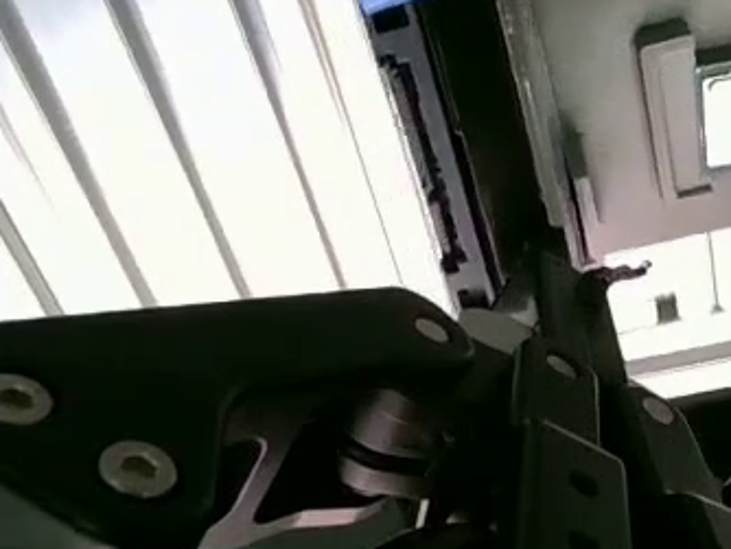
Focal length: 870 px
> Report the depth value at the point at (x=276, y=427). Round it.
about 10 centimeters
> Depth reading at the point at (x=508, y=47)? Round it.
about 14 centimeters
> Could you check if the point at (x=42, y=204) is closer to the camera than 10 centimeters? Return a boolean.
false
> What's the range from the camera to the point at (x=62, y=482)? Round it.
about 7 centimeters
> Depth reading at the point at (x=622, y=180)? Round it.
about 30 centimeters
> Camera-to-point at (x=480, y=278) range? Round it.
about 16 centimeters
